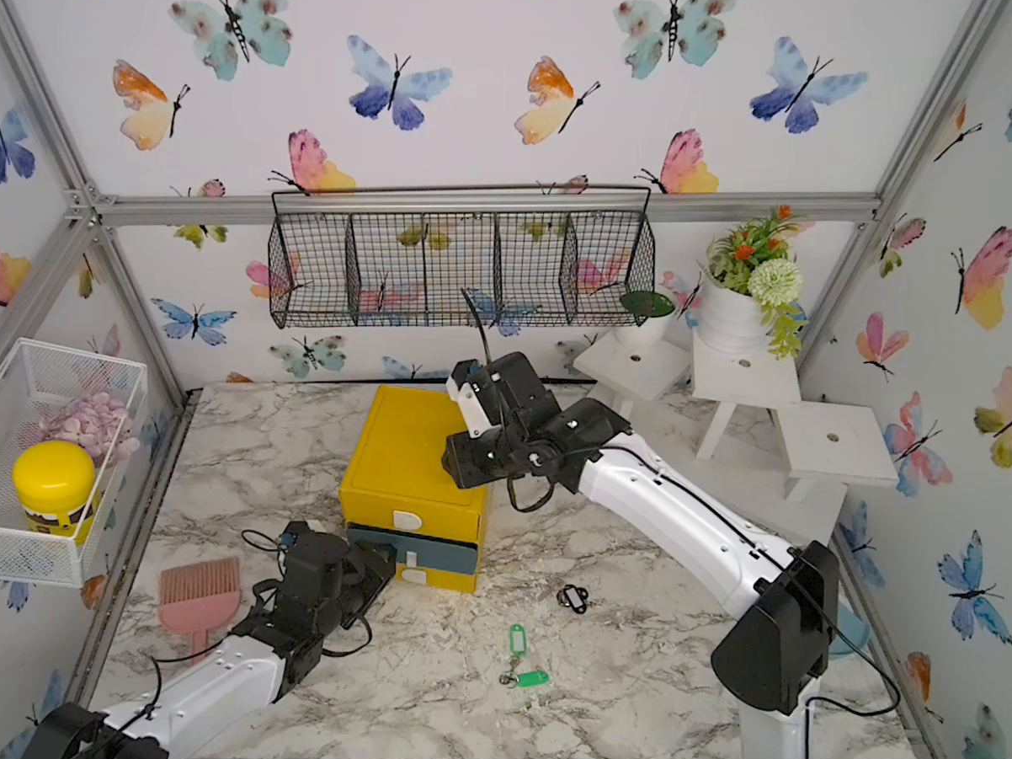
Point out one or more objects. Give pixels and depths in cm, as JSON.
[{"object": "black key ring bunch", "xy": [573, 596], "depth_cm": 96.3}, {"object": "green tag key bunch", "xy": [519, 635], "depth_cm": 92.8}, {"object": "white tiered step shelf", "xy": [794, 462], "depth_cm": 92.9}, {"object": "teal paddle board", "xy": [854, 631], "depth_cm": 93.2}, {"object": "yellow lidded jar", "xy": [54, 480], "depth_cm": 64.6}, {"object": "small white pot green plant", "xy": [647, 312], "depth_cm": 104.1}]
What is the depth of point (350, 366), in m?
1.26
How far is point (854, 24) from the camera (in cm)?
80.1
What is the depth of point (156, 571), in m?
0.99
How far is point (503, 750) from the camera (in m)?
0.83
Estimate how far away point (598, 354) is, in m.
1.09
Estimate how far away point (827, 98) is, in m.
0.86
